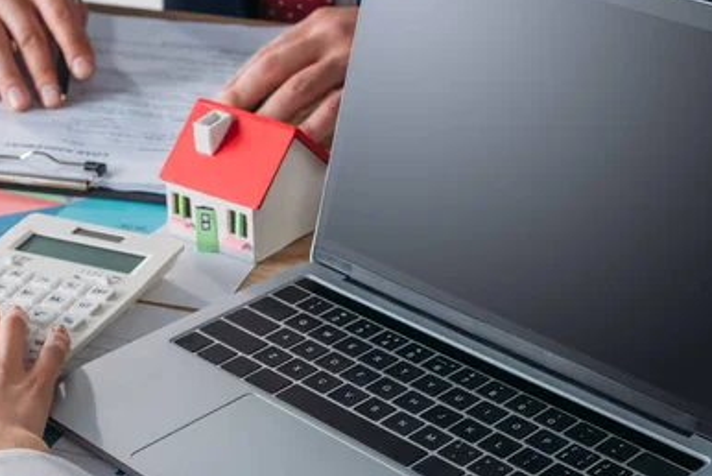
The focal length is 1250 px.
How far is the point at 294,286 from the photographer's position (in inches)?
35.6

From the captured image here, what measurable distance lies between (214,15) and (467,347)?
74 cm

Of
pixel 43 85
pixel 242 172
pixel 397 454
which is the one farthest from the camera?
pixel 43 85

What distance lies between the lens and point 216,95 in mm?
1187

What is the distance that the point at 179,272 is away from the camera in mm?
963

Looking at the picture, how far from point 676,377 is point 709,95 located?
17cm

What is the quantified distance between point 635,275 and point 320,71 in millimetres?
474

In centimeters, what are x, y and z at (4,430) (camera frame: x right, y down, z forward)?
(-21, 11, 73)

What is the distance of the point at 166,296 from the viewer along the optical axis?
3.06 feet

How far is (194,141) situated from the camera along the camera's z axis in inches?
38.9

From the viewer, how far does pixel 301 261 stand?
3.21 feet

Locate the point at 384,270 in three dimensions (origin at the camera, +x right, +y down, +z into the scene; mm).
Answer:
(20, 23, 881)

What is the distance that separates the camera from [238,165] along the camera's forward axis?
978 mm

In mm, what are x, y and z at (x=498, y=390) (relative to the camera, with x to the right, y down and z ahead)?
(89, 95, 789)

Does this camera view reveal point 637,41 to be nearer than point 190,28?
Yes

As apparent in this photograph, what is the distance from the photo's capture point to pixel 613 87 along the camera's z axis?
756mm

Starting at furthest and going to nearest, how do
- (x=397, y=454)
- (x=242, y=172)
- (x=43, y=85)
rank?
(x=43, y=85), (x=242, y=172), (x=397, y=454)

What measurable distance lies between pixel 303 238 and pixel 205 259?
8cm

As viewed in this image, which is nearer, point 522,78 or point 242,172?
point 522,78

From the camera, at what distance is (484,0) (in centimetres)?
82

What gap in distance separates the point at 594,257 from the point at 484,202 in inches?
3.5

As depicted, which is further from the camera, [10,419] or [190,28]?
[190,28]

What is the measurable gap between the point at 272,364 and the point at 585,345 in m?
0.20
